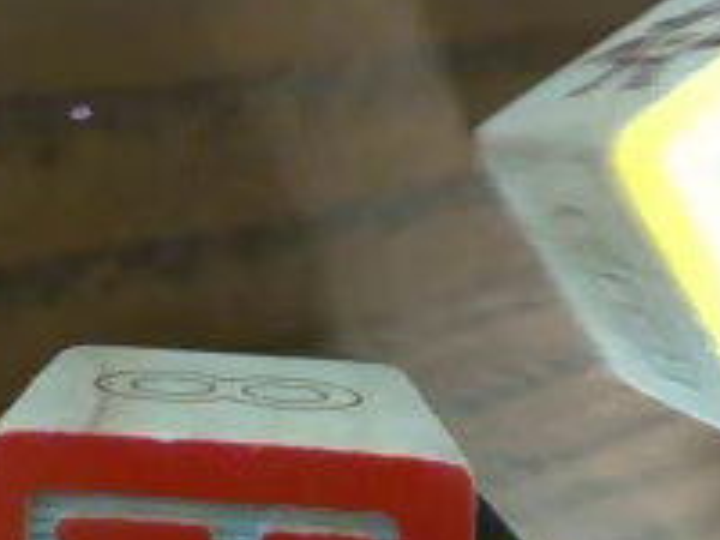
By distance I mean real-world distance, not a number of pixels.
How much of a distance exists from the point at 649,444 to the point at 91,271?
5.9cm

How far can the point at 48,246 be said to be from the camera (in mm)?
109

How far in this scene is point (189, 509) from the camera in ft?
0.237

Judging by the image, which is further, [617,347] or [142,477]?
[617,347]

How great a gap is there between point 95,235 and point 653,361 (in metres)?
0.052

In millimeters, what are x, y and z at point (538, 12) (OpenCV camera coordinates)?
(17, -26, 118)

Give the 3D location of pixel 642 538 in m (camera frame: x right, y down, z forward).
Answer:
(0.028, 0.026, 0.126)

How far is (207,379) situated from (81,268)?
0.077 ft

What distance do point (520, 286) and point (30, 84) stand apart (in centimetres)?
5.2

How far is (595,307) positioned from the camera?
0.376ft

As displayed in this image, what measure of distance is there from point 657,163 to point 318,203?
0.036 metres

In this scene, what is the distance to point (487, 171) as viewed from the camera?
11.8 cm

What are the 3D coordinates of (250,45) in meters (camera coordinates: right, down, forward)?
(-0.011, -0.022, 0.111)

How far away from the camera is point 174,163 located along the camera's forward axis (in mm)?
111

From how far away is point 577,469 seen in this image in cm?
12.3

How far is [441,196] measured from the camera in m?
0.117

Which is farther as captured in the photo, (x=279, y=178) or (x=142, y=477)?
(x=279, y=178)

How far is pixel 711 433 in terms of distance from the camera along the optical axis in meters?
0.127

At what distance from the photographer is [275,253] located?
114mm
